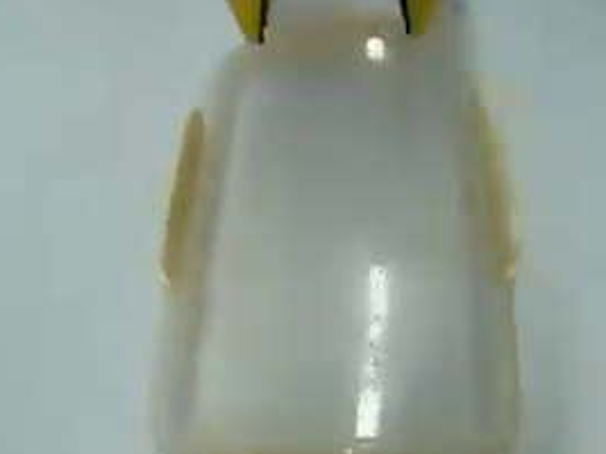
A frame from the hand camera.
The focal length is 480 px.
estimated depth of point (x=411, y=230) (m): 0.161
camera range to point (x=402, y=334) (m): 0.144
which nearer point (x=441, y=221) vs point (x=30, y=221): point (x=441, y=221)
